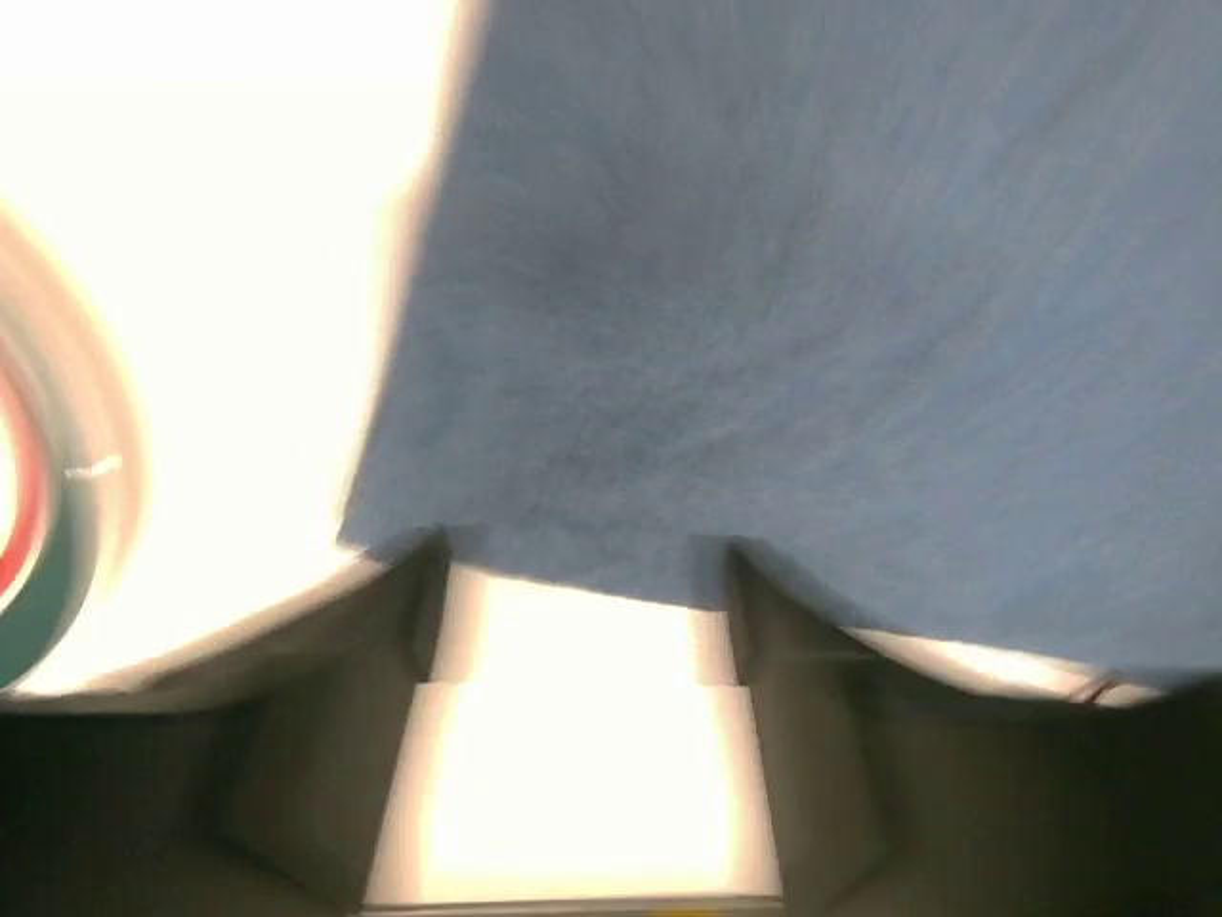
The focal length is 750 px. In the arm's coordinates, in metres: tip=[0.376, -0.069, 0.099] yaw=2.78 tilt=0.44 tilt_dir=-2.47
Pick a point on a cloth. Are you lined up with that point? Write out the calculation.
Cloth: at (842, 285)
Going straight down, the gripper lands at: (524, 384)
Error right in the picture ~ 0.099 m
Error up in the picture ~ 0.025 m
Picture right, in the arm's axes = (cos(yaw), sin(yaw)) = (cos(2.78), sin(2.78)) = (-0.935, 0.354)
Picture up, in the arm's axes = (-sin(yaw), cos(yaw)) = (-0.354, -0.935)
Move = error right * picture right + error up * picture up = 0.099 * (-0.935, 0.354) + 0.025 * (-0.354, -0.935) = (-0.101, 0.012) m
New position = tip + move = (0.376, -0.069) + (-0.101, 0.012) = (0.275, -0.057) m
Length of the move = sqrt((-0.101)**2 + 0.012**2) = 0.102 m
Lined up (within 0.02 m)? 0.102 >= 0.02, so no
